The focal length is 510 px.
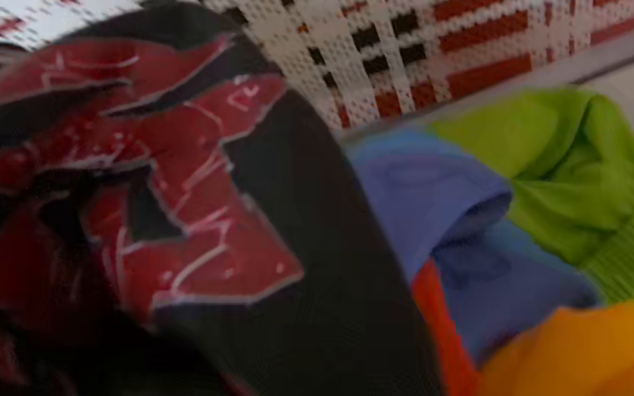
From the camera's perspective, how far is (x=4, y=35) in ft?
0.952

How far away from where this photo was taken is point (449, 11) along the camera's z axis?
0.353 meters

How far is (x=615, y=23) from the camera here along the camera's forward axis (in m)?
0.381

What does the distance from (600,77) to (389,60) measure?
0.164 meters

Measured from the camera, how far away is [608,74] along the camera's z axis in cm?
38.0

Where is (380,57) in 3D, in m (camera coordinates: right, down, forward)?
(0.050, -0.104, 0.388)

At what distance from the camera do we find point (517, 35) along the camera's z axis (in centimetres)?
38.0

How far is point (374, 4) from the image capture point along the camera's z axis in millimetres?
336

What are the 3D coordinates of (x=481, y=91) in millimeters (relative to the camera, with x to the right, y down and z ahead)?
(142, -88, 430)

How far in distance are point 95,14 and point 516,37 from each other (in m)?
0.302

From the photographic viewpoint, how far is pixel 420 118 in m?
0.443

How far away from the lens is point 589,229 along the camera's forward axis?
11.60 inches

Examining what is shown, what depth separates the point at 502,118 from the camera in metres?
0.333

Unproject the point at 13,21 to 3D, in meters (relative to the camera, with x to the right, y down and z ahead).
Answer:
(-0.174, -0.096, 0.283)
